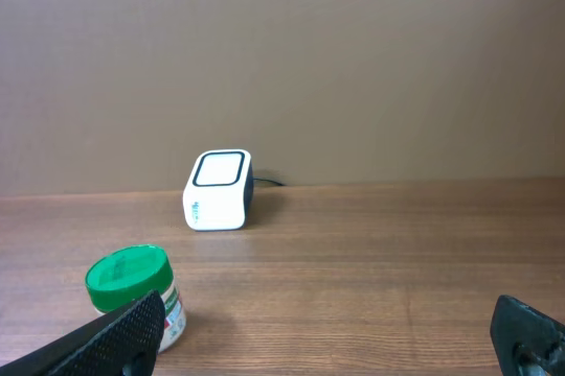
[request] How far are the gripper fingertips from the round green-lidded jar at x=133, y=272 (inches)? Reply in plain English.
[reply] The straight-line distance between the gripper tips and the round green-lidded jar at x=133, y=272 is 10.2 inches.
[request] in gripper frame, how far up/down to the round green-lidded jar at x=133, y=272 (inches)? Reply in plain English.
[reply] The up/down move of the end effector in its own frame that lines it up with the round green-lidded jar at x=133, y=272 is 4.5 inches down.
